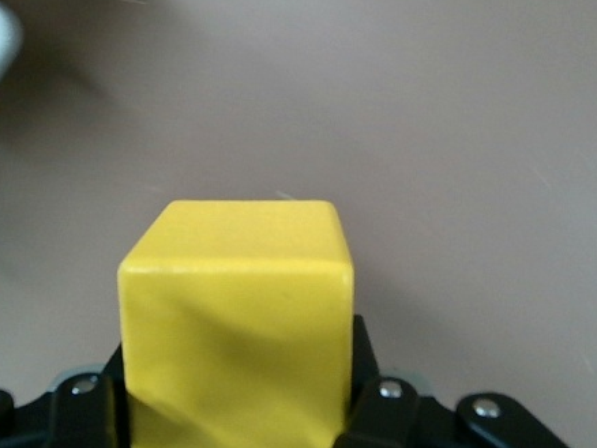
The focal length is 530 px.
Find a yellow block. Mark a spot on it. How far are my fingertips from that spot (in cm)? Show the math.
Where the fingertips would meet: pixel (254, 342), depth ≈ 16.4 cm
Yellow block: pixel (236, 288), depth ≈ 11.5 cm
Ahead = object depth − fingertip depth = 11.5 − 16.4 = -4.9 cm
Right of the fingertips ≈ -0.1 cm
Down from the fingertips ≈ -3.0 cm
Straight-line distance = √(ahead² + right² + down²) = √((-4.9)² + (-0.1)² + (-3.0)²) = 5.7 cm
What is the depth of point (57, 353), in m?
0.435
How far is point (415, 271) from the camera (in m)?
0.410
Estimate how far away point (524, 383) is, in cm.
41.3
